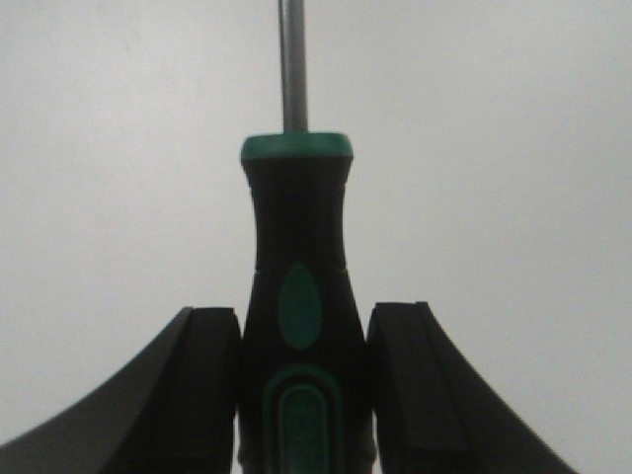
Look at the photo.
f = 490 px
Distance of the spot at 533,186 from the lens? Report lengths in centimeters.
29.3 centimeters
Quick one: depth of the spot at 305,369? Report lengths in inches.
3.8 inches
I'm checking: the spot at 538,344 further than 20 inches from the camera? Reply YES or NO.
NO
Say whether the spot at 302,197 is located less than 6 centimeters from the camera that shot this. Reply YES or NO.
NO
